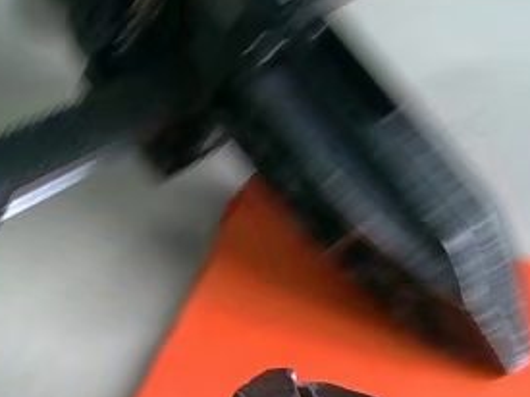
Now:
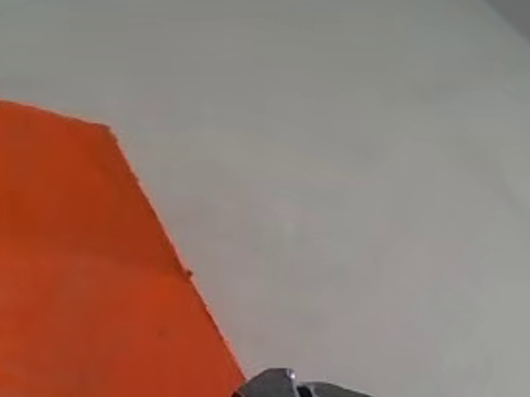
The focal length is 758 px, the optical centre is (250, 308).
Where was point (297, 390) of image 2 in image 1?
on the gripper
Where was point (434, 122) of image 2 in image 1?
out of view
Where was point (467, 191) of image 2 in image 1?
out of view
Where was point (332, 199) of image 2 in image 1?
out of view
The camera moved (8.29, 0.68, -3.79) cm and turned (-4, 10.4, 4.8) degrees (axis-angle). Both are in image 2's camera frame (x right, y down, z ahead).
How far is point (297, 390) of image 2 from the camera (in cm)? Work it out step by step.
In image 1: it moves with the camera, so can't triangulate
Estimated depth ≈ 8.5 cm
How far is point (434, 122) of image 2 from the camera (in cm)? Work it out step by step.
In image 1: out of view, so can't triangulate
Estimated depth ≈ 22.5 cm
